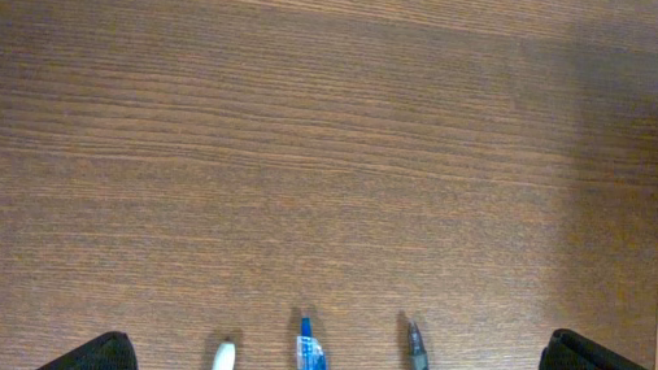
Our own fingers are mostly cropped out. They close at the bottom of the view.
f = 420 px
Centering the claw on the white marker means moving it 6.6 cm to the left and 10.6 cm down.
To be level with the blue pen, the gripper must still advance 10.5 cm.
Along the tool axis, the white marker sits beyond the tool tip by 9.9 cm.
To reach the blue pen, the hand has to go left.
